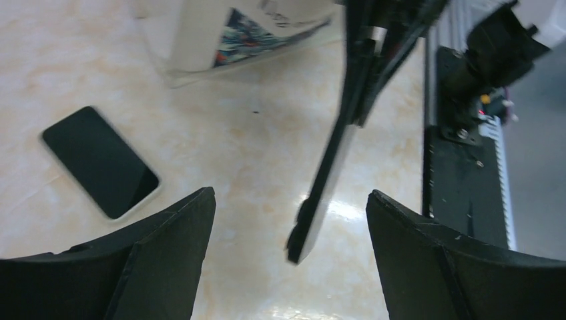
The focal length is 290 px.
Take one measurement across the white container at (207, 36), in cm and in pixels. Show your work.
True size ≈ 28.2 cm
Edge pixels: (146, 43), (324, 43)
Apparent size = 324 − 146 = 178 px
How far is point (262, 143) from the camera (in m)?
0.398
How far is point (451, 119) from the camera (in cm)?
46.3
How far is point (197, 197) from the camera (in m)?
0.125
